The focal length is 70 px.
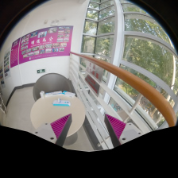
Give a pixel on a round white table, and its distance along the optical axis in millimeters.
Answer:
(47,118), 506 millimeters

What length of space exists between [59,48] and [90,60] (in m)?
1.88

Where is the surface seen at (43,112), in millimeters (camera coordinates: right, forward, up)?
(-449, 542, -232)

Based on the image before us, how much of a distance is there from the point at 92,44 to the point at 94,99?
7.827ft

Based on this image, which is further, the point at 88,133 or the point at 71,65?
the point at 71,65

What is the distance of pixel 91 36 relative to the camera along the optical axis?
2.16 metres

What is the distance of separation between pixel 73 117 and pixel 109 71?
19.08 inches

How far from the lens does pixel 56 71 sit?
2.30 m

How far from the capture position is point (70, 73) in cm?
239.3

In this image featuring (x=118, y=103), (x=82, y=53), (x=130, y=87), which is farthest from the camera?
(x=82, y=53)

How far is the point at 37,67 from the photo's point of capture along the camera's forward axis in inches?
74.84

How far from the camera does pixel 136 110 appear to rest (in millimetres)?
1213

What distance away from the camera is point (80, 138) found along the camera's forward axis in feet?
3.35

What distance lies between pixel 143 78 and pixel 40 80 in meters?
2.00

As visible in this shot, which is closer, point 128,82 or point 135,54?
point 128,82

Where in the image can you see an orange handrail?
(131,78)

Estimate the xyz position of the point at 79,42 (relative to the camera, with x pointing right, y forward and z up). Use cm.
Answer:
(-32.9, 206.3, 164.6)

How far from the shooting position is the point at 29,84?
6.634ft

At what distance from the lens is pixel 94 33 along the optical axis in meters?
2.08
